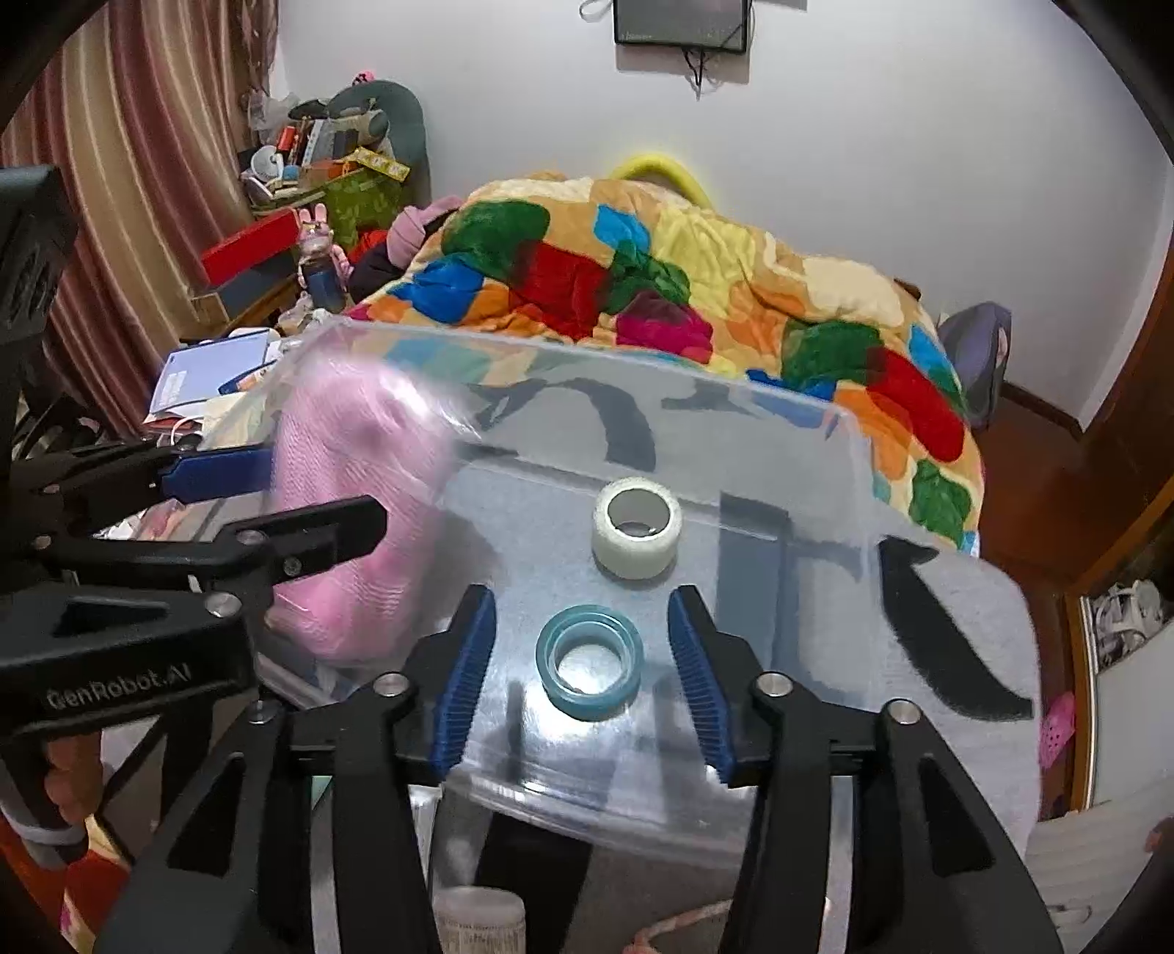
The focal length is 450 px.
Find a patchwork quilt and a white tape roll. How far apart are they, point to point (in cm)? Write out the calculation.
Patchwork quilt: at (596, 263), depth ≈ 59.2 cm
White tape roll: at (637, 514), depth ≈ 19.2 cm
Gap across the image ≈ 33.2 cm
Depth gap = 59.2 - 19.2 = 40.0 cm
Distance = sqrt(gap across the image^2 + depth gap^2) = sqrt(33.2^2 + 40.0^2) = 52.0 cm
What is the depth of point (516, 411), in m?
0.209
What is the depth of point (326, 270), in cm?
86.3
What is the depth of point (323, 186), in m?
1.089
